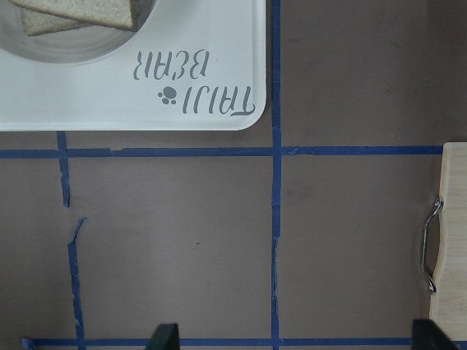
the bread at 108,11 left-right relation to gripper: left
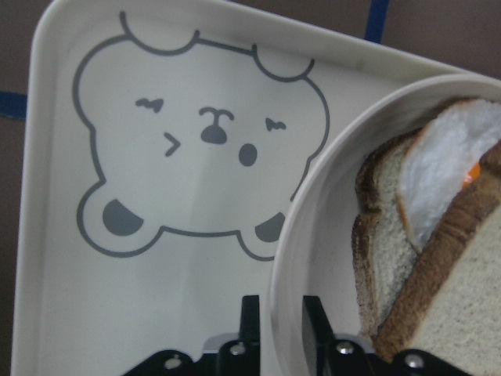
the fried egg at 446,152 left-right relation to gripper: right
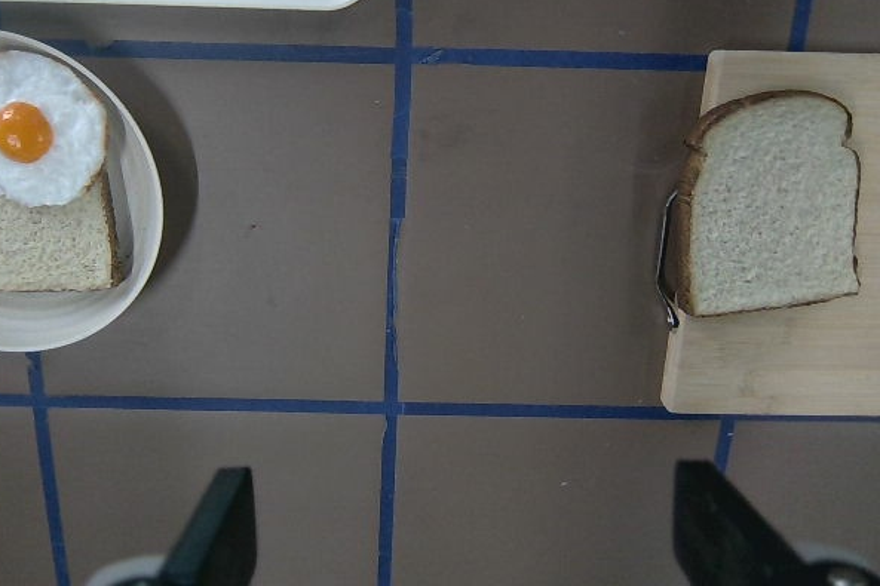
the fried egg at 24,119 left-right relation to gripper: left
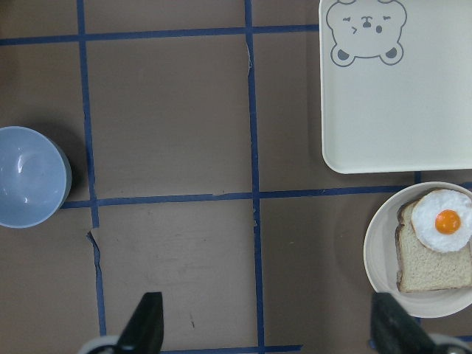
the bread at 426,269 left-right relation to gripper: right
